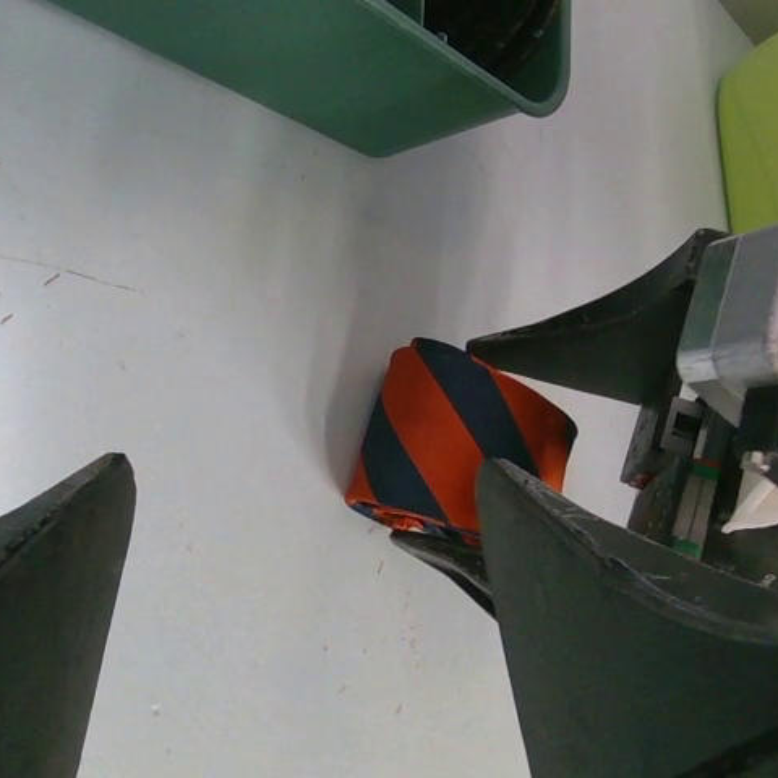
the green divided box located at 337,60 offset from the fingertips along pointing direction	6 inches
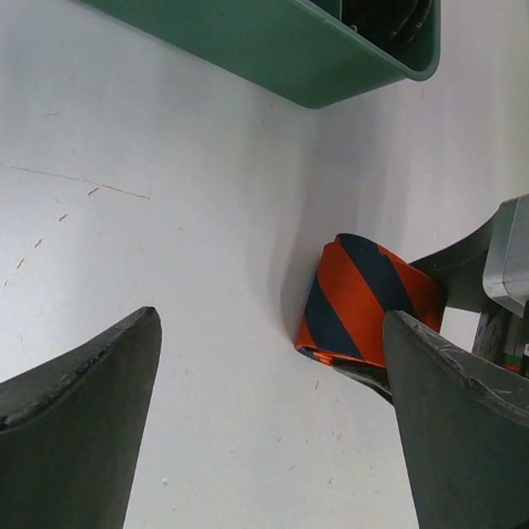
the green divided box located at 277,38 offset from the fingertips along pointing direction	6 inches
